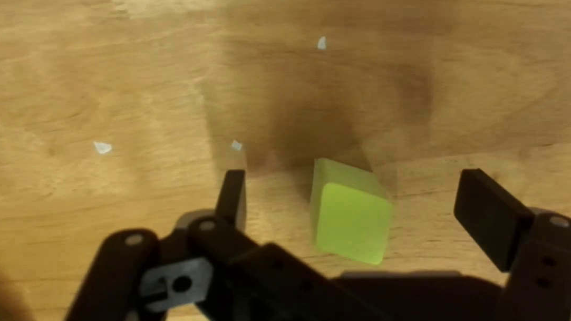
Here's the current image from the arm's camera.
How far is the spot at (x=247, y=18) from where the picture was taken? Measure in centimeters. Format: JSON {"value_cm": 16.1}
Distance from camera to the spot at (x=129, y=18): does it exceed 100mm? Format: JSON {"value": true}
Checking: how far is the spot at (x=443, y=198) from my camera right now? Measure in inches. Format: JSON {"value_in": 7.2}
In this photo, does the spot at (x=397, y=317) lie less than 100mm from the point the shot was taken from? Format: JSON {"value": true}
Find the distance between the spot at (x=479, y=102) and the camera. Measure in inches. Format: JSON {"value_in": 6.6}
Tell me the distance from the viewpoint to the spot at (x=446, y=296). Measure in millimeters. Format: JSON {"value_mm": 87}
